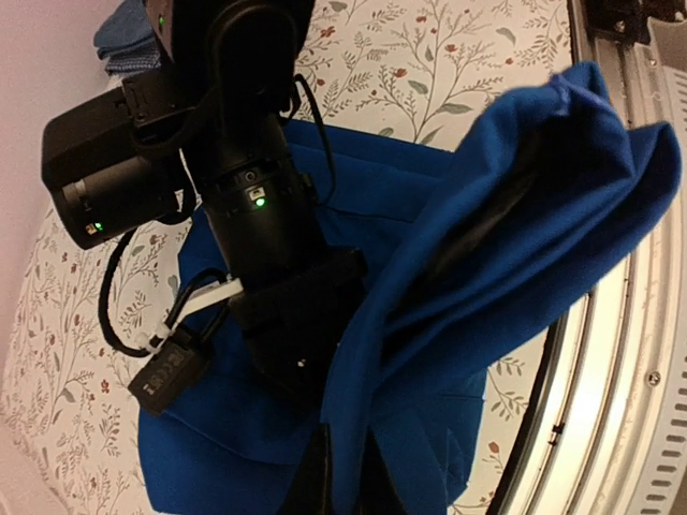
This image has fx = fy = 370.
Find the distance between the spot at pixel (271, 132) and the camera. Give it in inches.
6.9 inches
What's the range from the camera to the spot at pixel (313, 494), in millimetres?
61 millimetres
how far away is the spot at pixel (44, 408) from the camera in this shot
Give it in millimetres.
362 millimetres
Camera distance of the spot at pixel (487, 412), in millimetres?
211 millimetres
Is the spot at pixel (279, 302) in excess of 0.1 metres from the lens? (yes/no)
yes
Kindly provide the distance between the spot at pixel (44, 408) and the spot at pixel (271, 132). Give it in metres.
0.504 metres
